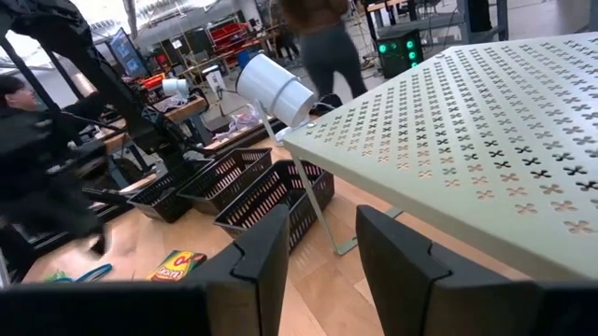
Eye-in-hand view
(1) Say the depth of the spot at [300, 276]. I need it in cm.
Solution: 33.4
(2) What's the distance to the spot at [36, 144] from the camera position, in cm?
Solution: 31.9
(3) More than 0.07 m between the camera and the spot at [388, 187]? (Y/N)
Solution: Y
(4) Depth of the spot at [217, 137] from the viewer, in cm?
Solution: 90.5
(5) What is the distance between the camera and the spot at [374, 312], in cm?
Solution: 26.7
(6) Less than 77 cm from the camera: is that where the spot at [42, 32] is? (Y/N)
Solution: Y
